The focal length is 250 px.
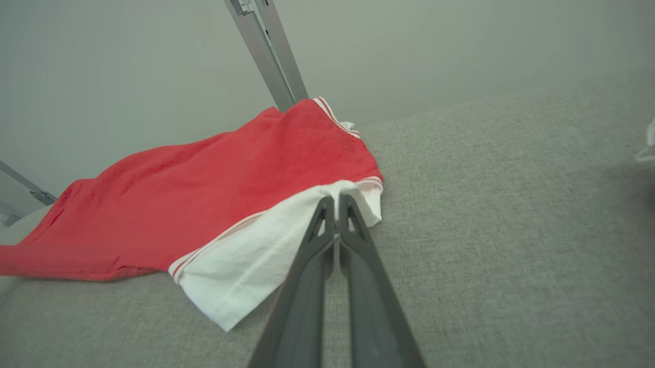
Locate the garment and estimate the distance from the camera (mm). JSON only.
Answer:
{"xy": [219, 189], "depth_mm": 246}

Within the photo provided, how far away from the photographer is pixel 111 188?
0.946 feet

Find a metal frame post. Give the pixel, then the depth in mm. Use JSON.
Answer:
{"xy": [266, 51], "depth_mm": 480}

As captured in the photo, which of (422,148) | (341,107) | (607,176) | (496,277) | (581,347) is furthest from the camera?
(341,107)

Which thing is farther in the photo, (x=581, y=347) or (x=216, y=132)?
(x=216, y=132)

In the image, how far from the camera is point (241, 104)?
0.56 m

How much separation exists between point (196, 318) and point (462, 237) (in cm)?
17.5

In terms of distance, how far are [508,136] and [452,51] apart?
330 millimetres

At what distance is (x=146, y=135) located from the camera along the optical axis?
0.65m

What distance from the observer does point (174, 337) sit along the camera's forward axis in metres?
0.16

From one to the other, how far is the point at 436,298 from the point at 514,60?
1.691 feet

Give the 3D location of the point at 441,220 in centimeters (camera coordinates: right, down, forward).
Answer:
(7.4, 2.4, 16.1)

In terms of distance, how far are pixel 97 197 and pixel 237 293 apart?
25.6 cm

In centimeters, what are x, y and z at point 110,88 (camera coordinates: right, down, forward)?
(-49.4, -21.5, 55.6)

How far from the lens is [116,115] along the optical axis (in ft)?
2.00

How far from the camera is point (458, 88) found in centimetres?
49.8

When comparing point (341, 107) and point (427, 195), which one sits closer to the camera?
point (427, 195)

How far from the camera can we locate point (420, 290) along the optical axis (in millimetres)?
136

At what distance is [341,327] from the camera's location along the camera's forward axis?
13.3cm
